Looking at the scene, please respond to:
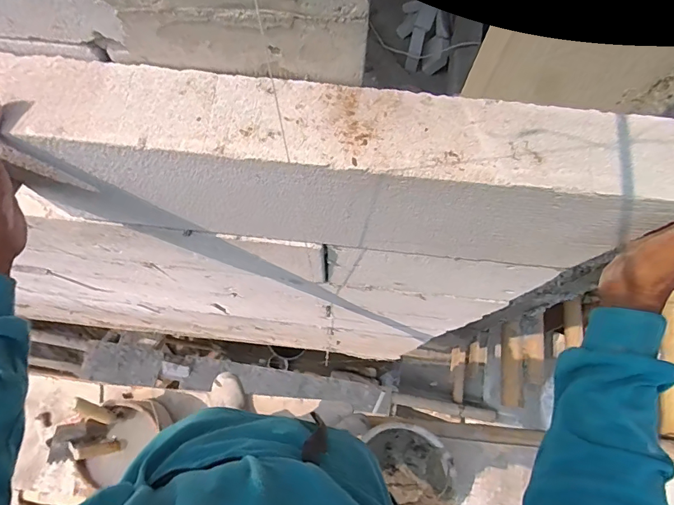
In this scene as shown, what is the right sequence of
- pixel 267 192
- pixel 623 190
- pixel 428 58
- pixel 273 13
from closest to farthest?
pixel 273 13, pixel 623 190, pixel 267 192, pixel 428 58

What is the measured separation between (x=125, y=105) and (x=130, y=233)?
26.6cm

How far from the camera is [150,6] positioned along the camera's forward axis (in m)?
0.294

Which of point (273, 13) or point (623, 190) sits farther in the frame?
point (623, 190)

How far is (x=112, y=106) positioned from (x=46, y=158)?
0.086 m

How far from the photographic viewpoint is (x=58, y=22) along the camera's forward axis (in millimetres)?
322

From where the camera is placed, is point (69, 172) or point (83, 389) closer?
point (69, 172)

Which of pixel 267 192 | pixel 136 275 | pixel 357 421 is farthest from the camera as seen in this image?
pixel 357 421

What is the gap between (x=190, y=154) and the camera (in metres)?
0.338

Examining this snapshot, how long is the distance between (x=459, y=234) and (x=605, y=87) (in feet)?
2.009

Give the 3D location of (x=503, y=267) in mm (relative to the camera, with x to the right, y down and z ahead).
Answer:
(207, 19, 548)

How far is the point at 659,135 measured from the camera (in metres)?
0.347

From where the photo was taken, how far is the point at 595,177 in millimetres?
335

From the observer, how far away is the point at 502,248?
0.486 metres

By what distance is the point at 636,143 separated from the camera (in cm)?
34.7

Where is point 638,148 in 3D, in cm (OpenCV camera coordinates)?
(23.6, -8.1, 34.6)

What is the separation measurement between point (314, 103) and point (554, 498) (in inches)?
14.12

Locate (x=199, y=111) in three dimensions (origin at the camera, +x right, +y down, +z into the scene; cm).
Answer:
(-10.9, -11.1, 34.2)

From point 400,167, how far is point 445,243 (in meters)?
0.178

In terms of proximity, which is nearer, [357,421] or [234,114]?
[234,114]

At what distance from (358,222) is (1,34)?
0.336m

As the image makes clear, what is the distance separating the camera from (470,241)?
18.49 inches

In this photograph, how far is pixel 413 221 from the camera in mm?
427
